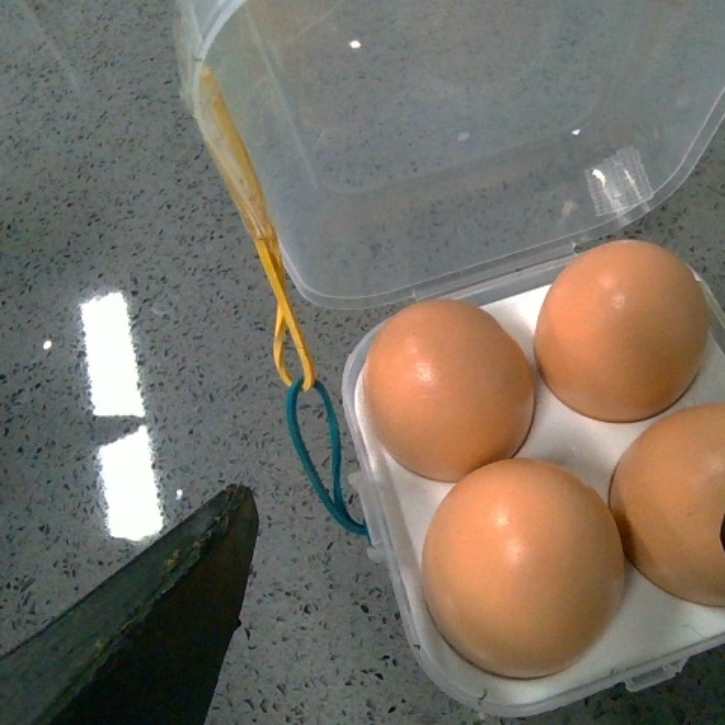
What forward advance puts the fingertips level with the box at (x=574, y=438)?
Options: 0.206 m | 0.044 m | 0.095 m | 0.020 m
0.044 m
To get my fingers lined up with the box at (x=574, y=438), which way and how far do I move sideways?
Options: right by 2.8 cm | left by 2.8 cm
right by 2.8 cm
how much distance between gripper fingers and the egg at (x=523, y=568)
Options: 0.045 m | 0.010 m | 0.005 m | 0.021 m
0.021 m
